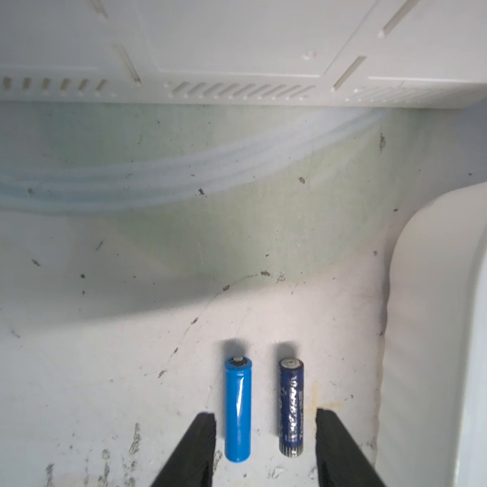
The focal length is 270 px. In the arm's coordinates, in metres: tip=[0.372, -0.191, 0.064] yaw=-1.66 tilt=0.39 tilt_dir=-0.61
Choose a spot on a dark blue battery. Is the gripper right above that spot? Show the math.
Dark blue battery: pixel (291, 366)
Where the gripper would land: (247, 346)
Error right in the picture ≈ 0.021 m
Error up in the picture ≈ -0.008 m
Picture right, in the arm's axes = (cos(yaw), sin(yaw)) = (cos(-1.66), sin(-1.66)) = (-0.089, -0.996)
Picture up, in the arm's axes = (-sin(yaw), cos(yaw)) = (0.996, -0.089)
Move = error right · picture right + error up · picture up = 0.021 · (-0.089, -0.996) + (-0.008) · (0.996, -0.089) = (-0.010, -0.020) m
Goal = tip + move = (0.372, -0.191) + (-0.010, -0.020) = (0.362, -0.211) m
Length of the move = √((-0.010)² + (-0.020)²) = 0.022 m
Lined up (within 0.02 m)? 0.022 ≥ 0.02, so no
